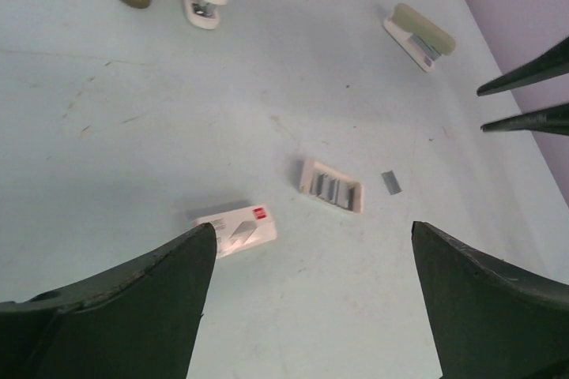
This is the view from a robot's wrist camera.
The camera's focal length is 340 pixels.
Query: Relative to the hand, does the closed white printed box near x=237, y=230 fall on the left or right?
Result: left
Query: How far ahead, along the approach direction, is the closed white printed box near x=237, y=230 from the gripper fingers in inches? Roughly is fine.
Result: 2 inches
